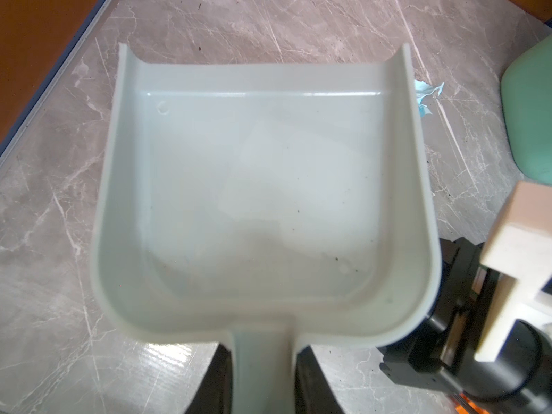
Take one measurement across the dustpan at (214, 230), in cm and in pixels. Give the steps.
Actual span ~ 12.0 cm
Opposite edges: (94, 230), (436, 230)
Span in the image = 436 - 94 = 342 px
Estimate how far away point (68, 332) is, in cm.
21.2
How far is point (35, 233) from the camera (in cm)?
21.9
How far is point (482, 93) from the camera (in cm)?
33.9
